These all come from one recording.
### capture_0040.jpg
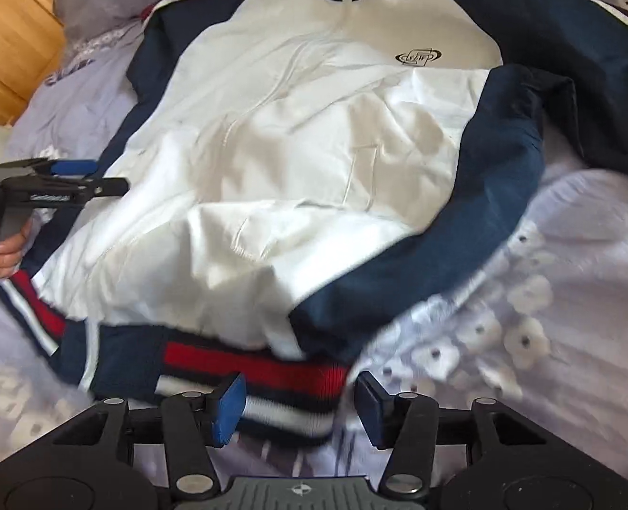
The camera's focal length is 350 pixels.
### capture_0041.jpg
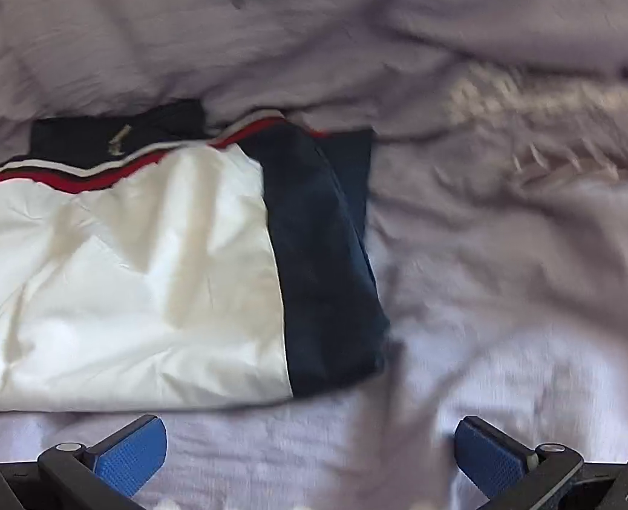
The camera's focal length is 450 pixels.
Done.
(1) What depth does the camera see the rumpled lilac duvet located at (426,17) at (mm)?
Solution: 337 mm
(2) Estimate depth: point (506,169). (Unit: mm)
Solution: 302 mm
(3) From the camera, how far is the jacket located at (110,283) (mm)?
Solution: 254 mm
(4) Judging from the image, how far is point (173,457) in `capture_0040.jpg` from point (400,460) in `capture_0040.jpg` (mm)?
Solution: 46 mm
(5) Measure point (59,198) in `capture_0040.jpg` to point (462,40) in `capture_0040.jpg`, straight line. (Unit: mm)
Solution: 394 mm
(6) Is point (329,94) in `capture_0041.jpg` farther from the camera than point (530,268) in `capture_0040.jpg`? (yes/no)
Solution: Yes
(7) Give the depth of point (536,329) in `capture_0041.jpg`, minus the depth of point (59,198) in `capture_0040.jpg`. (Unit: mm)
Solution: -46 mm
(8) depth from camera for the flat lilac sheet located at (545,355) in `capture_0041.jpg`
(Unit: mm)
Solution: 176 mm
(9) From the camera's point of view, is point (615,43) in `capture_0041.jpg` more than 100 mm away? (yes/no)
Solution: Yes
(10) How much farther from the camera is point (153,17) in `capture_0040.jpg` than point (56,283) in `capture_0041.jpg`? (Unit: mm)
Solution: 175 mm
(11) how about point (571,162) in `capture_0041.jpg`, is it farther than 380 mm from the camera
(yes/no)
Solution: No
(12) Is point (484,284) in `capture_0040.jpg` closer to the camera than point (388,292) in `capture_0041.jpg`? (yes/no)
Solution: Yes
